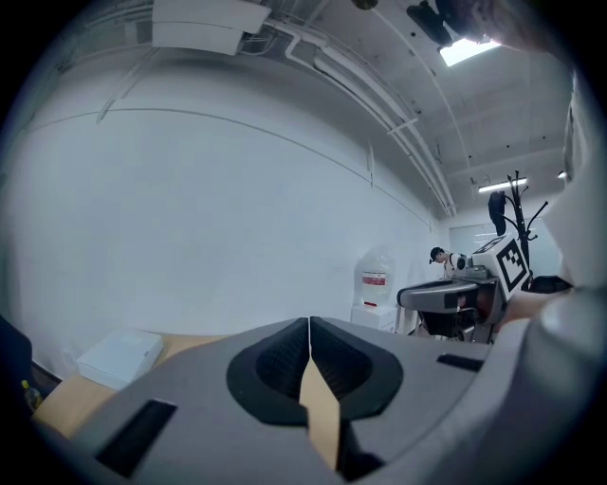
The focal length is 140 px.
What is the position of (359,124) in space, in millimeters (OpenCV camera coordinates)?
(783, -1710, 1632)

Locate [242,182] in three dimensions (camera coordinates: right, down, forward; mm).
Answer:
(-389, -377, 803)

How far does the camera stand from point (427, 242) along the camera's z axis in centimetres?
256.4

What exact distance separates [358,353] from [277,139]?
1.256m

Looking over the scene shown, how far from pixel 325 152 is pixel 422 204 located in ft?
9.378

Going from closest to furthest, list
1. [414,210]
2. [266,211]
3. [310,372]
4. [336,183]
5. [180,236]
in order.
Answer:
1. [310,372]
2. [180,236]
3. [266,211]
4. [336,183]
5. [414,210]

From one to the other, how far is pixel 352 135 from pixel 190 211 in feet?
6.112

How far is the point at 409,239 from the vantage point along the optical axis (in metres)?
1.979

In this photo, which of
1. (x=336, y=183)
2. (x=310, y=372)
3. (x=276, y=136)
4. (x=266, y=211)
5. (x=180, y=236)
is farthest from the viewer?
(x=336, y=183)

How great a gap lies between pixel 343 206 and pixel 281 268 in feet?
2.556

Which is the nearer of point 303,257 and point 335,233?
point 303,257

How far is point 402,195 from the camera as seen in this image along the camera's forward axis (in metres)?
2.020

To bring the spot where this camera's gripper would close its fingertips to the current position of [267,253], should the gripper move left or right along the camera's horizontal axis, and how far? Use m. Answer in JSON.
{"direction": "left", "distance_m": 0.235}

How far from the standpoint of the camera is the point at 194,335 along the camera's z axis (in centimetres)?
57.5

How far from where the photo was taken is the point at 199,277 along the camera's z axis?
2.115 feet

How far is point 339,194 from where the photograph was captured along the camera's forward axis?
121.3 cm

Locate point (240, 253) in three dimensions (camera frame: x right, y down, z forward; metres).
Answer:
(-0.368, 0.058, 0.769)

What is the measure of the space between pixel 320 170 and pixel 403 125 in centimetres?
122.2

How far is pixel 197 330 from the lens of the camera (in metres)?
0.597

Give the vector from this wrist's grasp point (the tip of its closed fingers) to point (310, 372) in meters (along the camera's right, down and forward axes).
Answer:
(0.013, 0.471, 0.350)

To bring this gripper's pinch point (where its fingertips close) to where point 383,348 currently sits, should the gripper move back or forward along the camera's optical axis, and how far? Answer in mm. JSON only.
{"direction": "back", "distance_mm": 50}

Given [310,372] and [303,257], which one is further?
[303,257]

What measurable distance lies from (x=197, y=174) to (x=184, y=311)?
761 mm

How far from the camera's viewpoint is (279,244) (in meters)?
0.893

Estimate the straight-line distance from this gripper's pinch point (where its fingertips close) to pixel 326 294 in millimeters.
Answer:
1010

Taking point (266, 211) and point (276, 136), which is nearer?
point (266, 211)

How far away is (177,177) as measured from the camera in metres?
0.606
